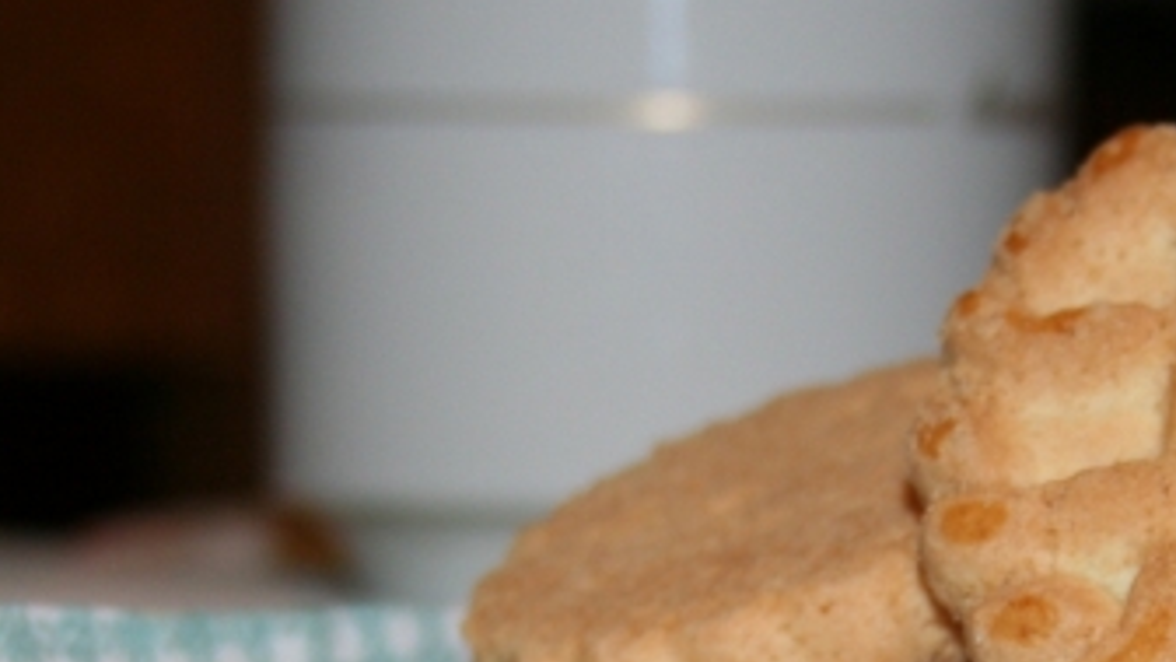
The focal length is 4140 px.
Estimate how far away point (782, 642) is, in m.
0.301
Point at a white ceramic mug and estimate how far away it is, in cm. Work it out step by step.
Pixel: (617, 197)
Edge pixels: (274, 352), (1058, 1)
Span in the image = sqrt((1058 - 274)^2 + (352 - 1)^2) = 859 px
Actual span: about 8.6 cm
Distance from the camera = focal length * actual span / span in the image = 4140 * 8.6 / 859 = 41.4 cm
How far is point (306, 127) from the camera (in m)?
0.428
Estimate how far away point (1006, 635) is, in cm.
28.6
